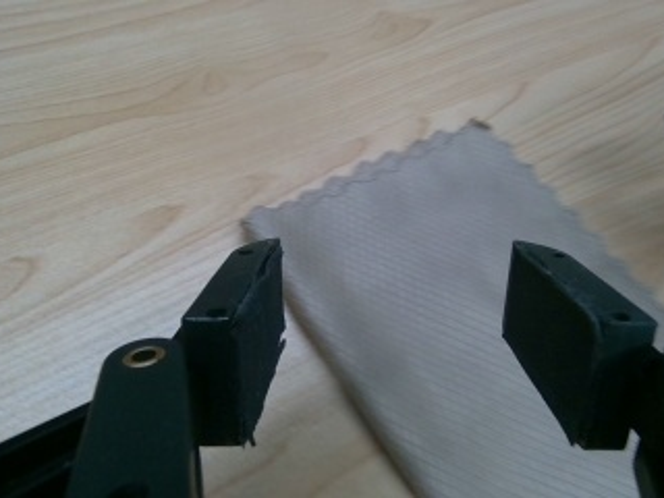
Q: Camera-wise, the cloth at 449,301 or the surface at 370,32, which is closer?
A: cloth at 449,301
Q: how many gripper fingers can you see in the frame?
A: There are two gripper fingers in view.
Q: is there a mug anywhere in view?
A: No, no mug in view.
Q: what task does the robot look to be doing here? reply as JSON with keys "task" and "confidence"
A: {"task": "manipulating a cloth lying on a flat surface, possibly grasping or folding it", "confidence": "medium"}
Q: Checking: how far is the cloth at 449,301 from the surface at 102,247 (cm)? Just the number.
A: 12.5
